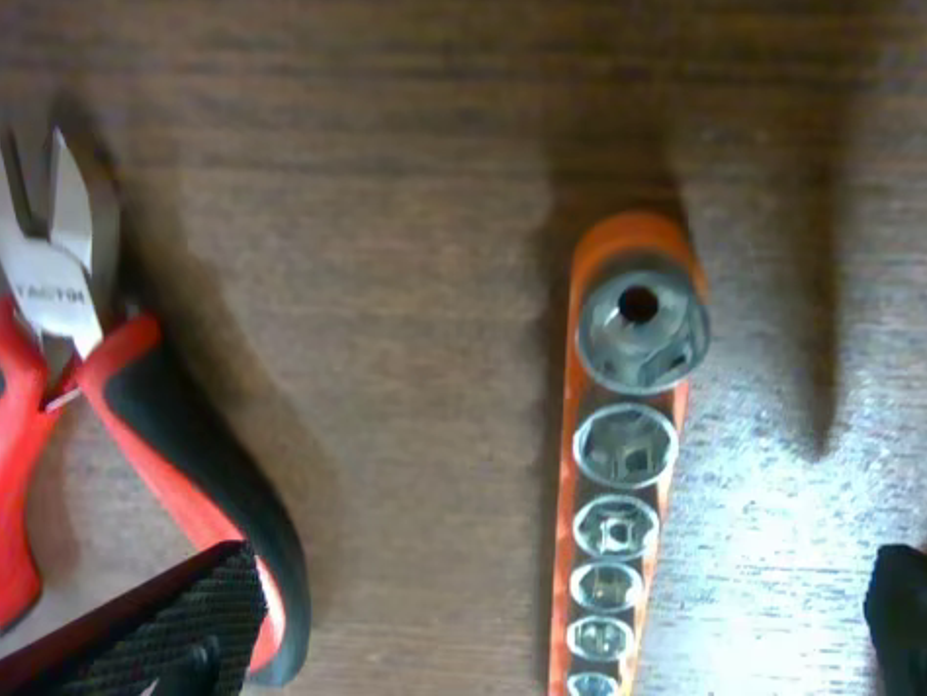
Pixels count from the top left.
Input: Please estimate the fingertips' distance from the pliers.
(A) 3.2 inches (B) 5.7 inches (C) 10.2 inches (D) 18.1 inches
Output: (A)
